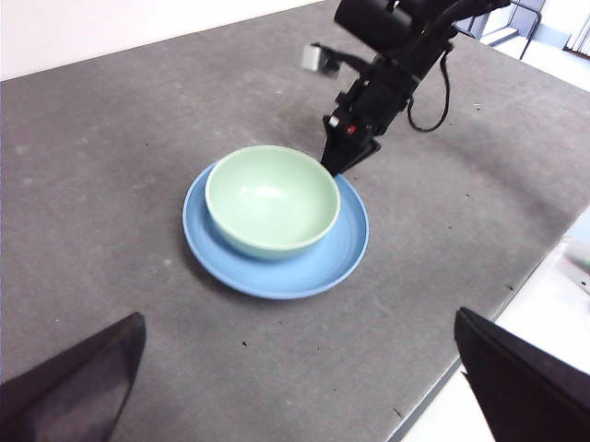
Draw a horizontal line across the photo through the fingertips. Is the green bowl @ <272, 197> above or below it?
Above.
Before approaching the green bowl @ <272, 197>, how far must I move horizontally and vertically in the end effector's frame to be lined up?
Left: 3.7 centimeters and down: 8.1 centimeters.
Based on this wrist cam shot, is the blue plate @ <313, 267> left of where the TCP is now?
No.
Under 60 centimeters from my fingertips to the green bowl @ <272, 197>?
Yes.
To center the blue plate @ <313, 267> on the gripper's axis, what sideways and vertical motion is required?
Right: 1.2 centimeters and down: 14.4 centimeters.
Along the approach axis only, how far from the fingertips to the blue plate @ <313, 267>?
About 32.0 centimeters.
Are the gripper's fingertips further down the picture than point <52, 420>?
No.
